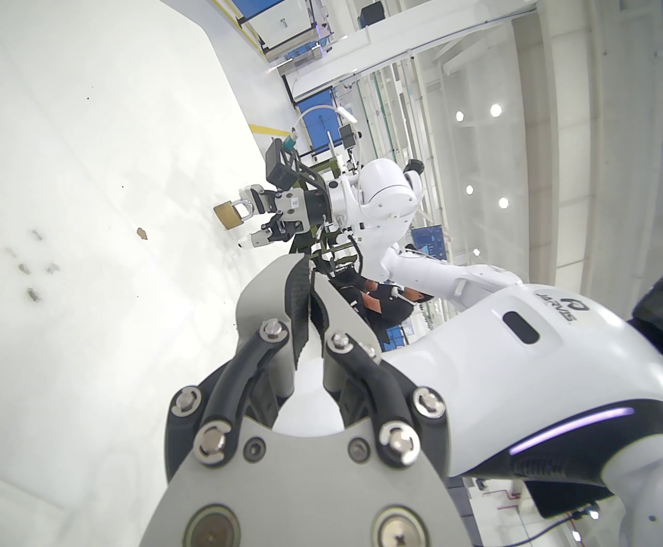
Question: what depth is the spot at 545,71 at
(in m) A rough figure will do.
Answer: 2.6

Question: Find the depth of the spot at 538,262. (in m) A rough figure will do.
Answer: 3.9

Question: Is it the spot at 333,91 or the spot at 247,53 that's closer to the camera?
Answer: spot at 247,53

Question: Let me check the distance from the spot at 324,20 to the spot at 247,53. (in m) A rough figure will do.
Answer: 1.8

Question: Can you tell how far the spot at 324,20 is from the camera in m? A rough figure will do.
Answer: 4.1

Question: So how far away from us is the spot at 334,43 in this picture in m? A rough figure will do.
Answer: 4.0

